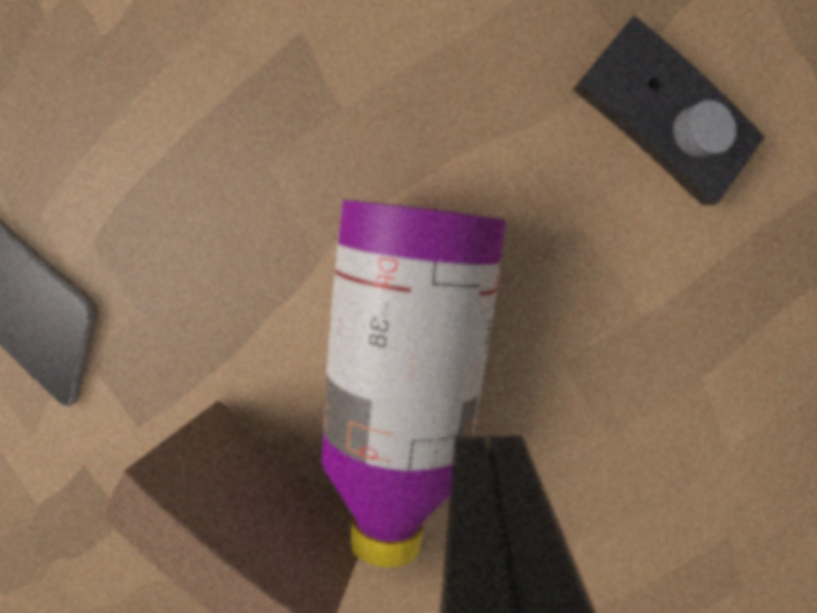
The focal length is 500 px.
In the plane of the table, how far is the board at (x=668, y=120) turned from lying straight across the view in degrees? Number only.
38

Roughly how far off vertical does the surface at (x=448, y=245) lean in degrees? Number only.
66

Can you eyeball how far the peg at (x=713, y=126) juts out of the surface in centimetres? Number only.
1.6

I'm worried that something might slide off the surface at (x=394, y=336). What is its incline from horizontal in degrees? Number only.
2

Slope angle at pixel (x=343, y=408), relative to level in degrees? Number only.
36

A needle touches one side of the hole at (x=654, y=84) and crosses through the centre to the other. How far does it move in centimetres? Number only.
0.6

